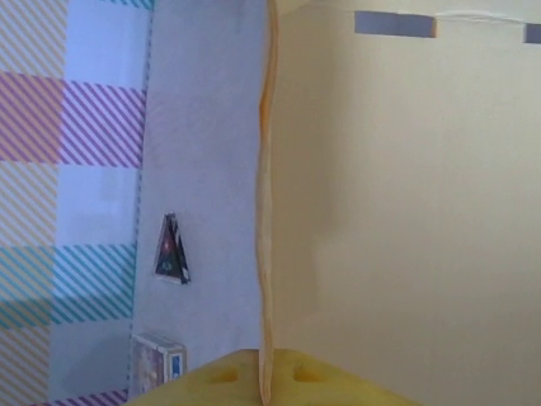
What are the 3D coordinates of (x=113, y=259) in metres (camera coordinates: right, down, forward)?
(-0.177, 0.064, 0.562)

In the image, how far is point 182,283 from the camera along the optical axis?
42.8 cm

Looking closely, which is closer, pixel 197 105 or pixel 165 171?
pixel 197 105

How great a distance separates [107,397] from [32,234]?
21.4 centimetres

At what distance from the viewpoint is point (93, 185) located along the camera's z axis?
53.9 centimetres

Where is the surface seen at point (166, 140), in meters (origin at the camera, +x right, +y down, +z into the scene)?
(-0.099, -0.060, 0.473)

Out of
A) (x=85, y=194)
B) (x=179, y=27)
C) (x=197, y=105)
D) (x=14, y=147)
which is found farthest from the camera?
(x=85, y=194)

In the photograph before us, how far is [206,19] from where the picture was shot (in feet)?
1.340

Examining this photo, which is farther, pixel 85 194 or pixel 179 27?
pixel 85 194

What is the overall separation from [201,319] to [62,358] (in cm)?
23.8

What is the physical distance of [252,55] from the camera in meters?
0.346

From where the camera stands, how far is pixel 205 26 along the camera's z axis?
1.347 feet

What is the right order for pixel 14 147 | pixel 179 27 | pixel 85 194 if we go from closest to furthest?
pixel 179 27, pixel 14 147, pixel 85 194

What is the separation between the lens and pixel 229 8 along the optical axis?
0.377 metres

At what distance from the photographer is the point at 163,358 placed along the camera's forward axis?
42.4 cm

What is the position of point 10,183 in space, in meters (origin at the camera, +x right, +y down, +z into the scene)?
(-0.262, -0.020, 0.496)

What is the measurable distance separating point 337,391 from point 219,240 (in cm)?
31.2

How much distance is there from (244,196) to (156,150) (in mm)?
178

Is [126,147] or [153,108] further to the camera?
[126,147]

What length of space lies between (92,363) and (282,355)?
0.545 metres

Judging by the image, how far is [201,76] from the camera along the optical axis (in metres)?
0.413

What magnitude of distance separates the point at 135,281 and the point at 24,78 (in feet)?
0.778

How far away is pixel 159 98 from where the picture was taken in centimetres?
49.1
